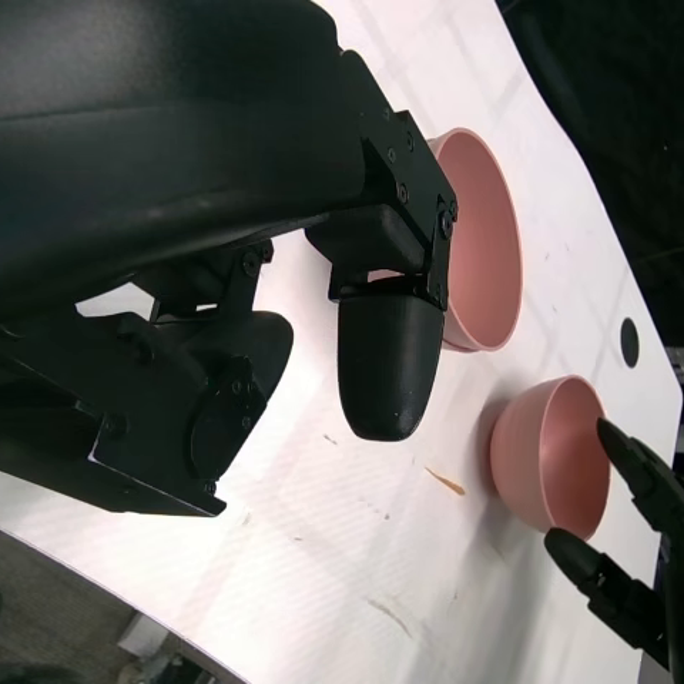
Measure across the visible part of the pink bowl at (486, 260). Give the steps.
True span ~ 12.3 cm
Opposite edges: (470, 132), (487, 349)
Span in the image = sqrt((487 - 470)**2 + (349 - 132)**2) = 218 px
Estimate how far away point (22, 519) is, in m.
0.198
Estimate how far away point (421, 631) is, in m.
0.345
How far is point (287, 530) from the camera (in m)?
0.280
